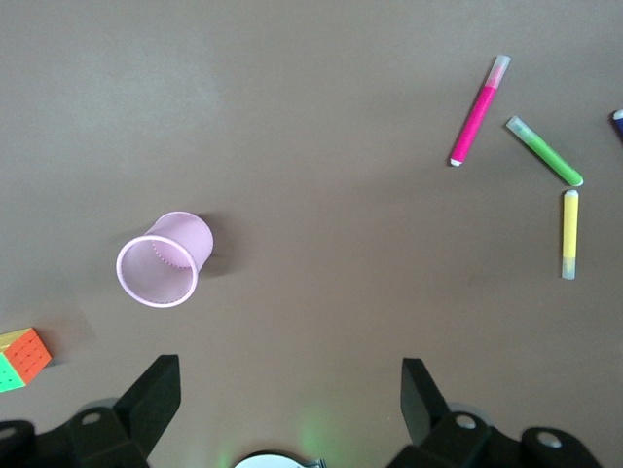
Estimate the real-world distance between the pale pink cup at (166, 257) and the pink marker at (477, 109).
approx. 44.2 centimeters
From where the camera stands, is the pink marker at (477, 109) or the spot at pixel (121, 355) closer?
the pink marker at (477, 109)
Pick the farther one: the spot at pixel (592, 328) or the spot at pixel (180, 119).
the spot at pixel (592, 328)
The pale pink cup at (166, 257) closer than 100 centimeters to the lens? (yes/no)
yes
